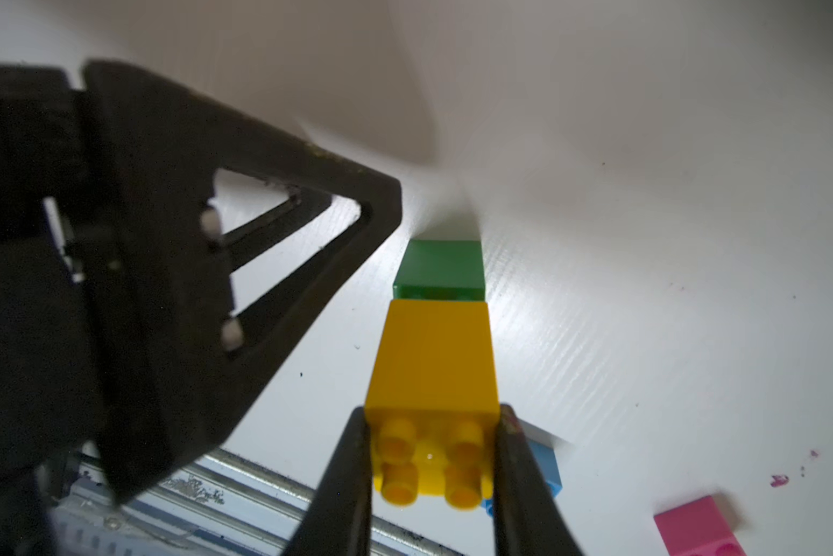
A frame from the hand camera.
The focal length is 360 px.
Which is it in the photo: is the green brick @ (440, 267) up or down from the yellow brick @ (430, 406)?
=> up
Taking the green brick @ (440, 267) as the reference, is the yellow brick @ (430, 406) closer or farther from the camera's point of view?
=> closer
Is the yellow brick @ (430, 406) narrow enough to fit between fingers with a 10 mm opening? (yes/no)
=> no
